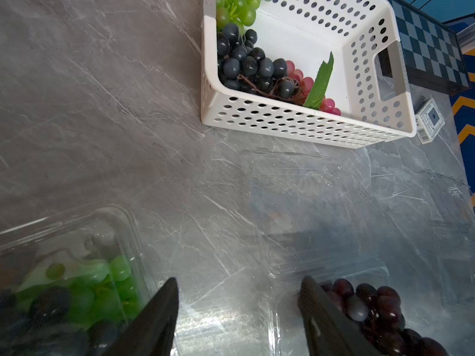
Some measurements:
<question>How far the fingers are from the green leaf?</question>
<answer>8.0 inches</answer>
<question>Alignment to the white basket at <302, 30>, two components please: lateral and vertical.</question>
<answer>right 4.0 inches / up 5.5 inches</answer>
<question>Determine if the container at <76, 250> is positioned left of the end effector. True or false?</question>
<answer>true</answer>
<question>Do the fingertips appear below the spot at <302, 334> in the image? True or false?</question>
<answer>false</answer>
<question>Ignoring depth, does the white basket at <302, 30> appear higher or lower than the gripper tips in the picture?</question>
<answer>higher</answer>
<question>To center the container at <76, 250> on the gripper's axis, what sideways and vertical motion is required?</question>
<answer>left 5.5 inches / down 1.7 inches</answer>
